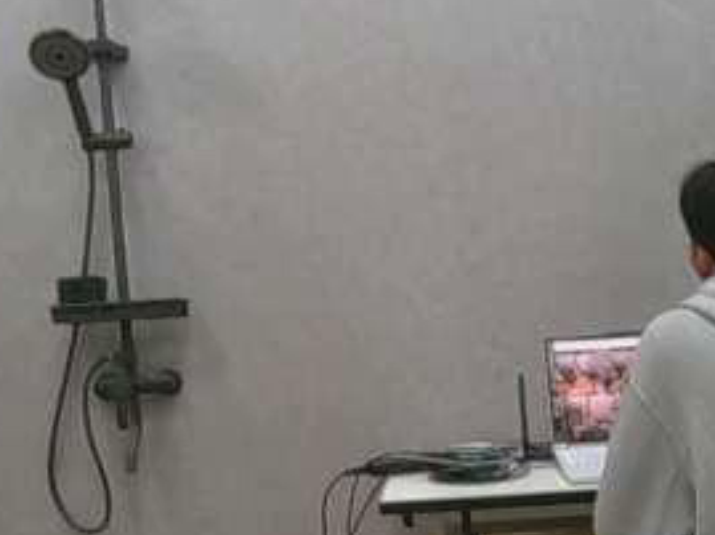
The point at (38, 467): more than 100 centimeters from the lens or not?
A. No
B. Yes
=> B
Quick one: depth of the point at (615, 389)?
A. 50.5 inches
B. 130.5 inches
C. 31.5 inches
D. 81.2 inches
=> D
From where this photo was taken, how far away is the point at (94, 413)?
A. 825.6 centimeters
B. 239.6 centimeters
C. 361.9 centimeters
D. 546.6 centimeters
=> B
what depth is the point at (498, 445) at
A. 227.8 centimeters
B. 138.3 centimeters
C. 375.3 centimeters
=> A
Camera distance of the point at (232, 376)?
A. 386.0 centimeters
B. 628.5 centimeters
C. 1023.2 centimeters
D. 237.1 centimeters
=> D
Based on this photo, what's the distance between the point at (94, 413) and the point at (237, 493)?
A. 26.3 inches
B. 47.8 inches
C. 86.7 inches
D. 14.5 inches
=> D
